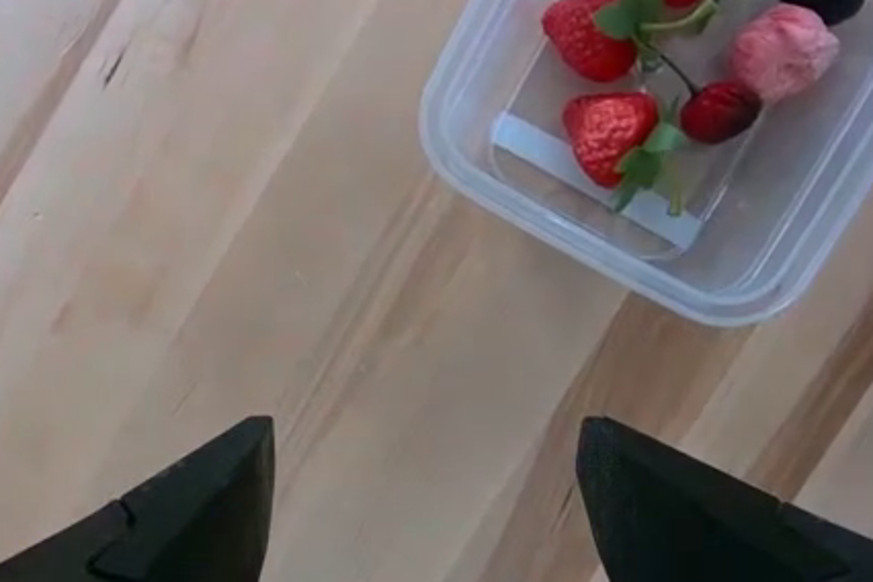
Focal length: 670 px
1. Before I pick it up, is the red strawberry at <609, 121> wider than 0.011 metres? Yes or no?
Yes
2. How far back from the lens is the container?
Around 0.236 metres.
